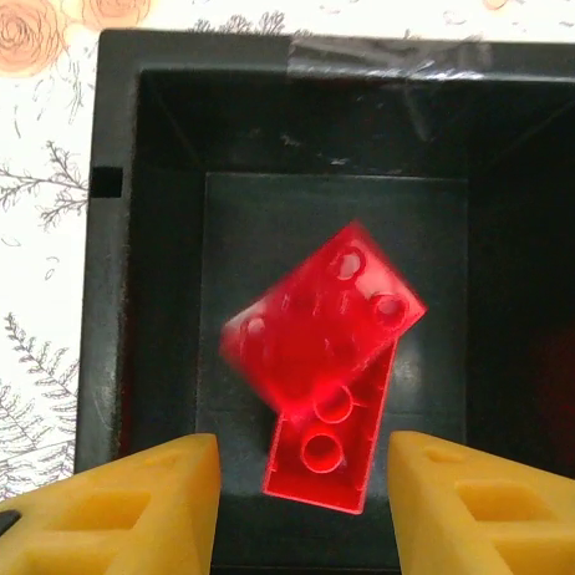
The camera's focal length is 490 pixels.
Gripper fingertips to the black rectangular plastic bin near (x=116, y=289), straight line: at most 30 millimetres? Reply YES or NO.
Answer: NO.
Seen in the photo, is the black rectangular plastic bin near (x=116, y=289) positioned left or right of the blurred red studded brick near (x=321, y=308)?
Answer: Left.
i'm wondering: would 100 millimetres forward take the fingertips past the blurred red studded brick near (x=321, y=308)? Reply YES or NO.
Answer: YES.
